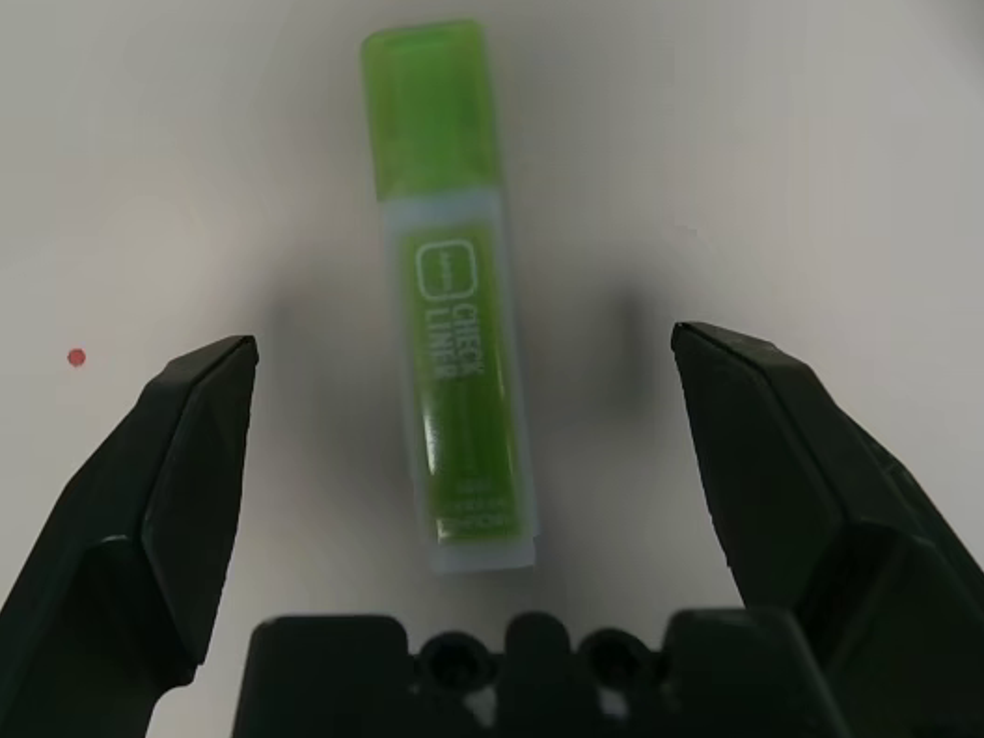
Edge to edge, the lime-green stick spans 0.8 inches.
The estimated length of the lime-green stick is 4.2 inches.
